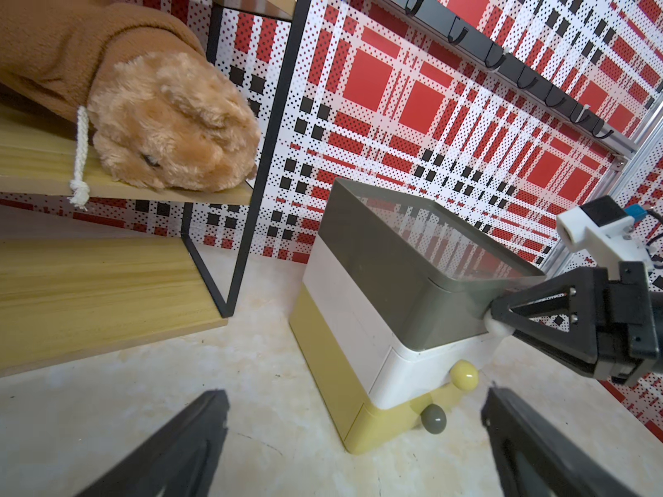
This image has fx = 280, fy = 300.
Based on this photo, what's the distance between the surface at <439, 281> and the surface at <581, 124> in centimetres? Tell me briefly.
Roughly 60.9 cm.
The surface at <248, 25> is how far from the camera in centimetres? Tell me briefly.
40.7 cm from the camera.
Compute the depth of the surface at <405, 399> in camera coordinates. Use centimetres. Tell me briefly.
The camera is 27.2 cm from the surface at <405, 399>.
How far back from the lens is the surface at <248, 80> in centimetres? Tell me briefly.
The camera is 44.5 cm from the surface at <248, 80>.
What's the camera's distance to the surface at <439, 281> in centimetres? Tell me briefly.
About 20.9 cm from the camera.
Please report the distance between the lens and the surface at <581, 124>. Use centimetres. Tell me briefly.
Its depth is about 53.6 cm.
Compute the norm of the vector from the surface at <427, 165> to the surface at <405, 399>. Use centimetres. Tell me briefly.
I'd say 44.8 cm.
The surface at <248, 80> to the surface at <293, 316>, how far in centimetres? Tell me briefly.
My estimate is 34.8 cm.
